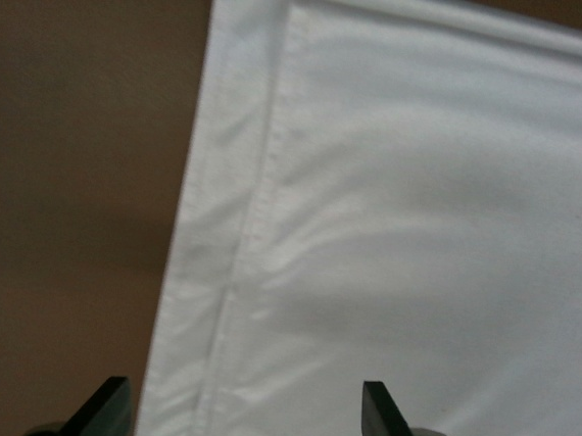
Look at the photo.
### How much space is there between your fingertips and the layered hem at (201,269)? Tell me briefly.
The separation between the fingertips and the layered hem at (201,269) measures 0.11 meters.

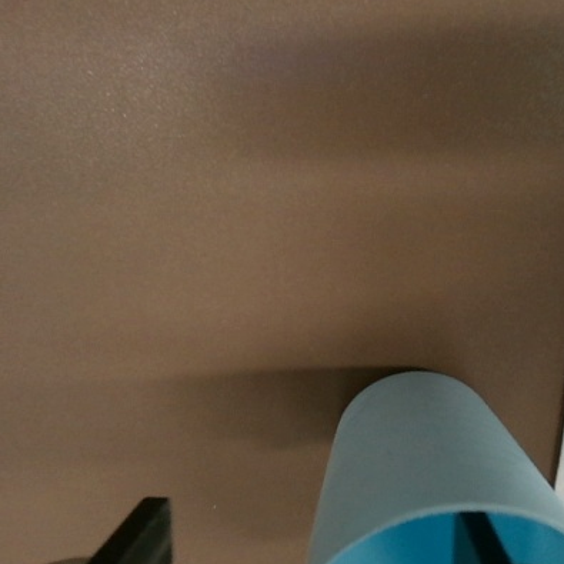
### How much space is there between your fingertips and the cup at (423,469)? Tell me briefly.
The separation between the fingertips and the cup at (423,469) measures 0.06 meters.

